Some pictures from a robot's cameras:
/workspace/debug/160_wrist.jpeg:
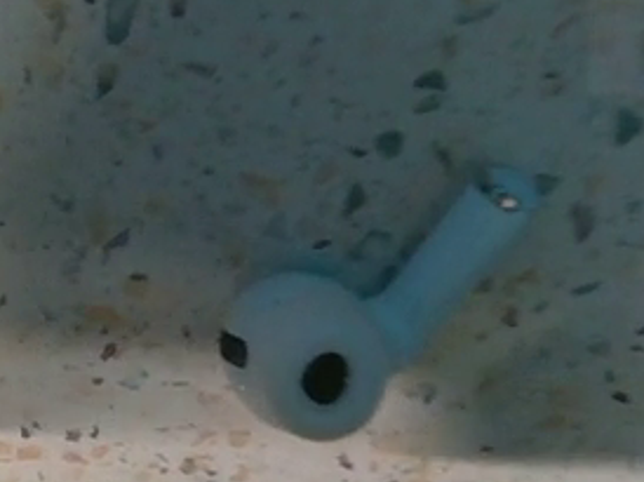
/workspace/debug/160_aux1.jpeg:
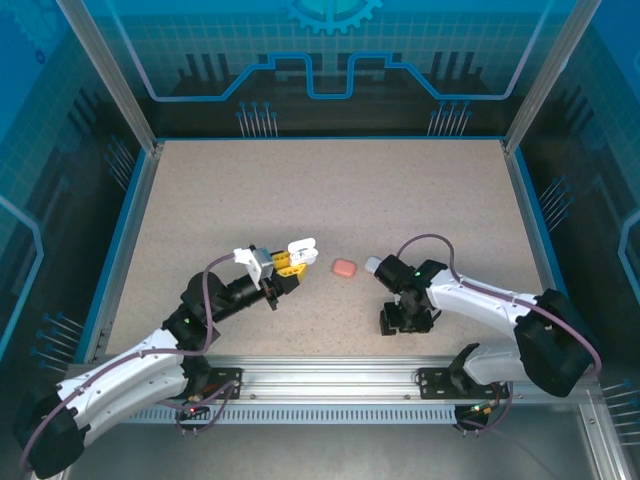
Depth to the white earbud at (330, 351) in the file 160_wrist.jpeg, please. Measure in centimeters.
9.0cm.

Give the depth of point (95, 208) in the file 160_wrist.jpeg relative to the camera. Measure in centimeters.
8.8cm.

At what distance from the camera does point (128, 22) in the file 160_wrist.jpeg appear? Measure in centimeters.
7.9cm.

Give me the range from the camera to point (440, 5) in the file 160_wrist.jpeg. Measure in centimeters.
8.0cm.

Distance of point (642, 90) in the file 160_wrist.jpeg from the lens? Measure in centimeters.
8.5cm.

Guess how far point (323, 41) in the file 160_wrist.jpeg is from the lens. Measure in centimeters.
8.1cm.

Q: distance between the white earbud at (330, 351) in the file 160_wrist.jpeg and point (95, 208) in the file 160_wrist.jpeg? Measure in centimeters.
2.7cm.

